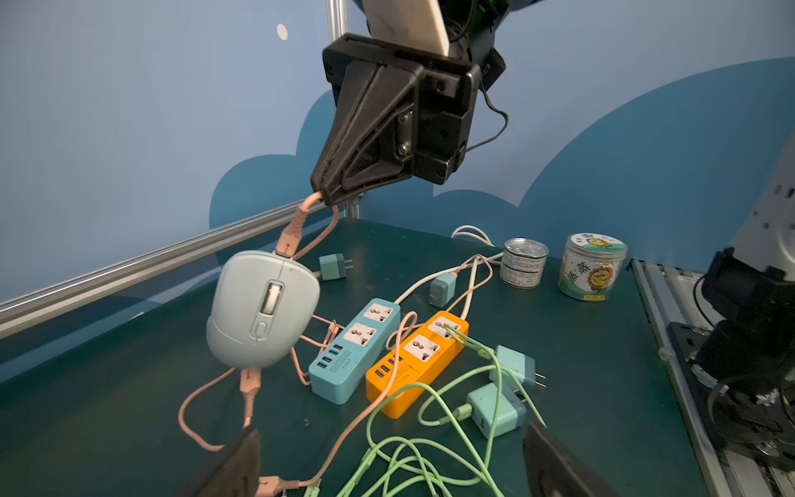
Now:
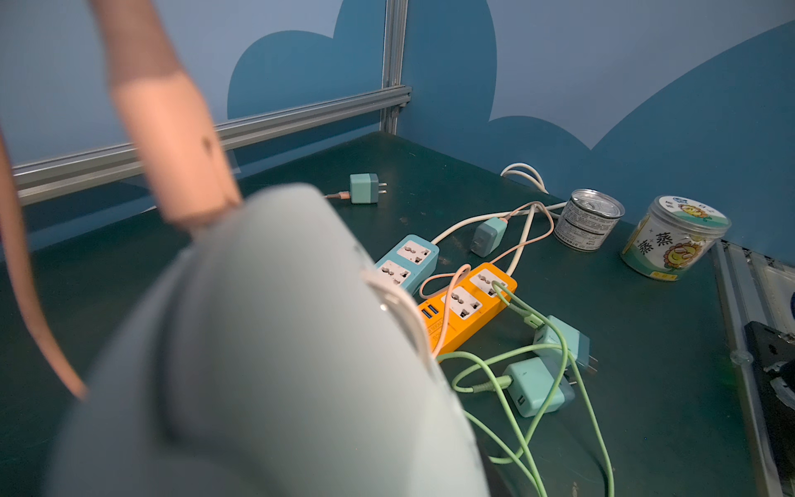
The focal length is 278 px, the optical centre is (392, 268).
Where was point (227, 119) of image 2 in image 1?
[208, 229]
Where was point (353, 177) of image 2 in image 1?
[321, 258]
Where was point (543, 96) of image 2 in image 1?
[469, 173]
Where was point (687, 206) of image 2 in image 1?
[593, 239]
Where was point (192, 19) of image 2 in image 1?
[182, 160]
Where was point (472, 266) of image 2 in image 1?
[432, 317]
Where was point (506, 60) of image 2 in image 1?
hidden
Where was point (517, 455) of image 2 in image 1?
[483, 473]
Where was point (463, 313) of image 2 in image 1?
[424, 356]
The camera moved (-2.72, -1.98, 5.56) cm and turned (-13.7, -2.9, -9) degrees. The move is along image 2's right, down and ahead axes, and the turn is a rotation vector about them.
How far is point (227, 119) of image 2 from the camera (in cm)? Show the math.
Match in image 1: (208, 229)
Lens distortion: small, but non-square pixels can throw off triangulation
Depth ~ 44.7 cm
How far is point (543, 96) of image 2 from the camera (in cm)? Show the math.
Match in image 1: (469, 173)
Lens distortion: small, but non-square pixels can throw off triangulation
Depth ~ 52.0 cm
